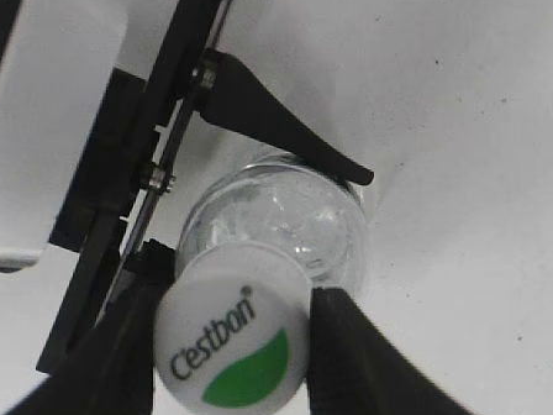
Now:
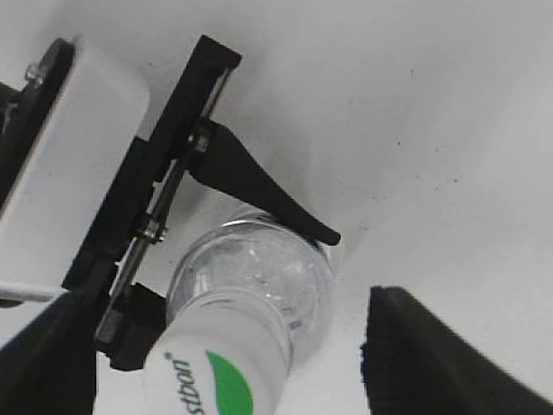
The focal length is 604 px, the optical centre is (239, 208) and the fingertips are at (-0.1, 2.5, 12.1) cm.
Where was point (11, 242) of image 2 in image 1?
out of view
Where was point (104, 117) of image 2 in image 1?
[72, 48]
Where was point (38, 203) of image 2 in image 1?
[6, 153]
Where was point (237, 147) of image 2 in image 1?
[249, 79]
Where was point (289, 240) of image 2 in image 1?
[315, 182]
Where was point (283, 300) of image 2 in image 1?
[312, 252]
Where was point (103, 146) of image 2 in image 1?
[79, 80]
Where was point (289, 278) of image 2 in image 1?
[318, 226]
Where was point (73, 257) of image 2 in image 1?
[57, 213]
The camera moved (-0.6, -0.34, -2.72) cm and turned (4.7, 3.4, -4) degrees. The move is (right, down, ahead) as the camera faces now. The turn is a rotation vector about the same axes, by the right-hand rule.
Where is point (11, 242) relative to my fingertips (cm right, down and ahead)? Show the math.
Same point in image 1: out of view, so can't triangulate
Depth: about 15.8 cm
Right of the camera = (x - centre x) * depth / focal length = (11 - 239) * 15.8 / 604 = -6.0 cm
Down from the camera = (y - centre y) * depth / focal length = (242 - 208) * 15.8 / 604 = 0.9 cm
From the fingertips = (right, down, depth) - fingertips = (-6.0, 0.9, 15.8) - (-0.1, 2.5, 12.1) = (-5.9, -1.6, 3.7) cm
Would closing now pinch that exact spot? no
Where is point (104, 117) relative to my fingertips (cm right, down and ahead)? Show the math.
Same point in image 1: (72, 48)
Lens distortion: small
Corrected for the turn = (72, 48) rotated by (-4.7, -3.4, 4) degrees = (46, 85)
Parallax in x = 46 - 104 = -58 px
Pixels from centre = 46 - 239 = -193 px
Depth = (focal length * move right - pixels from centre * move ahead) / parallax = (604 * (-0.6) - (-193) * (-2.72)) / (-58) = (-362.4 - 524.96) / (-58) = -887.36 / (-58) = 15.3 cm
Right of the camera = (x - centre x) * depth / focal length = (104 - 239) * 15.3 / 604 = -3.4 cm
Down from the camera = (y - centre y) * depth / focal length = (117 - 208) * 15.3 / 604 = -2.3 cm
From the fingertips = (right, down, depth) - fingertips = (-3.4, -2.3, 15.3) - (-0.1, 2.5, 12.1) = (-3.3, -4.8, 3.2) cm
Would closing now pinch that exact spot? no
